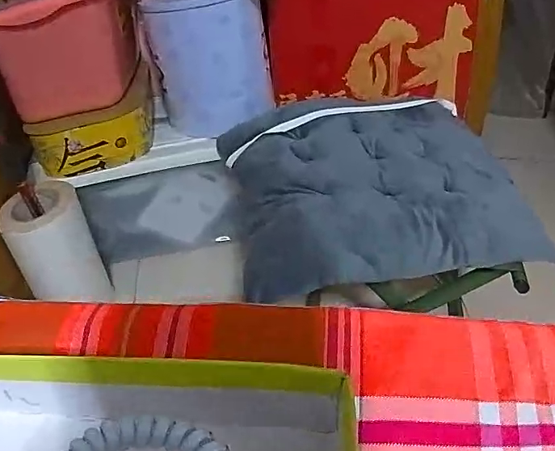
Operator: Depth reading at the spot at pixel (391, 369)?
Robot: Looks like 17.3 centimeters.
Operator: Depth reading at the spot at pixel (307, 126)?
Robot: Looks like 72.9 centimeters.
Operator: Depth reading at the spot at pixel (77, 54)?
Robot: Looks like 68.4 centimeters.
